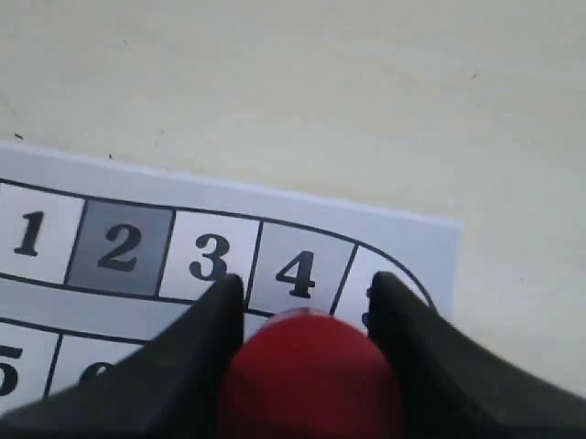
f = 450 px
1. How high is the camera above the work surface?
~0.235 m
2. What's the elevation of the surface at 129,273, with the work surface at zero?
~0.000 m
